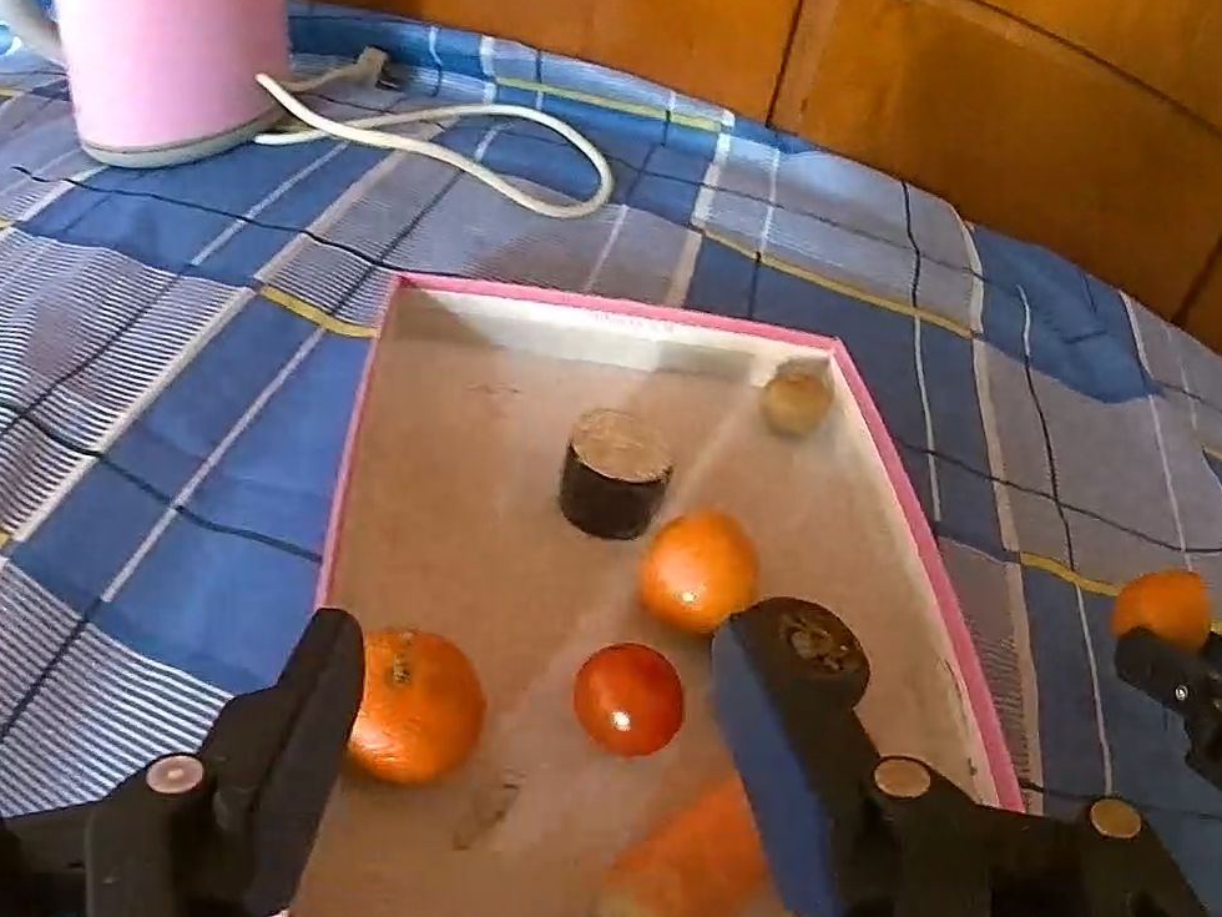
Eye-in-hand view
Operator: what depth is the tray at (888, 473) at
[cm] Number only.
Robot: 25.1
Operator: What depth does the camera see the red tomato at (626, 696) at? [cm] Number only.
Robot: 18.2
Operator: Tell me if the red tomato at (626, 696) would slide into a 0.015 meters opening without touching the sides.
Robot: No
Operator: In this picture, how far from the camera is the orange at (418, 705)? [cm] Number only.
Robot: 16.0
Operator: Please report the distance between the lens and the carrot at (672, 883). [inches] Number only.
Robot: 5.6
